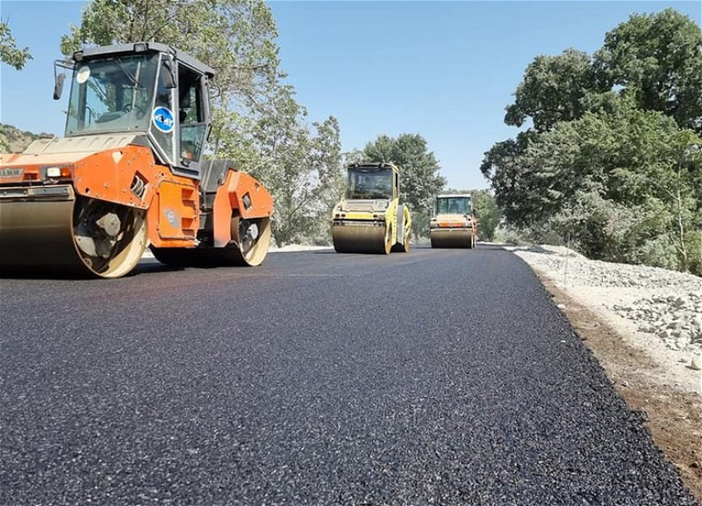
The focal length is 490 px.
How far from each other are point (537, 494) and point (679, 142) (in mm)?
18266

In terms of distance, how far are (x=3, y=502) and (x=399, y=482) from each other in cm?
93

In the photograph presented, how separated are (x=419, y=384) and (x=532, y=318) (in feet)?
6.00

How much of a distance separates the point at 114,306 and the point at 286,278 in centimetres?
238

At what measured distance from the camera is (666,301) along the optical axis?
454 cm

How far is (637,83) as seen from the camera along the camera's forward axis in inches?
974

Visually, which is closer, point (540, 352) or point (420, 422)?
point (420, 422)

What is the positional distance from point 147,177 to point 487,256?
9826mm

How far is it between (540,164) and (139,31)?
1596 centimetres

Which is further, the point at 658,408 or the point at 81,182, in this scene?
the point at 81,182

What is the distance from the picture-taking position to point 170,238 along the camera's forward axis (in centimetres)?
575

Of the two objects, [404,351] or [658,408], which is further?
[404,351]

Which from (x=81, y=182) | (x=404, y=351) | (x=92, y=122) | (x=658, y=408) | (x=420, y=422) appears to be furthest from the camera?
(x=92, y=122)

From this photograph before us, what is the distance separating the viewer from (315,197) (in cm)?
2517

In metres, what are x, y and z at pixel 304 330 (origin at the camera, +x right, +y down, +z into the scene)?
(-0.28, 0.47, 2.95)

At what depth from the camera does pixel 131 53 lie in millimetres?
5625

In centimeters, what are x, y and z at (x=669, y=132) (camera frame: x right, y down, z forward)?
(1316, -498, 2003)

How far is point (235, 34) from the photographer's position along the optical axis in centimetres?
1370

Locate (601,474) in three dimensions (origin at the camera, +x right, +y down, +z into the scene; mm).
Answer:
(674, 596, 1307)

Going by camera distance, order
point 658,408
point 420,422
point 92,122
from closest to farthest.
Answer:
point 420,422
point 658,408
point 92,122

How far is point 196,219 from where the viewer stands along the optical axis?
20.5ft

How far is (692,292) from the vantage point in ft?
16.7

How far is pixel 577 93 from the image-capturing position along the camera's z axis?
1027 inches
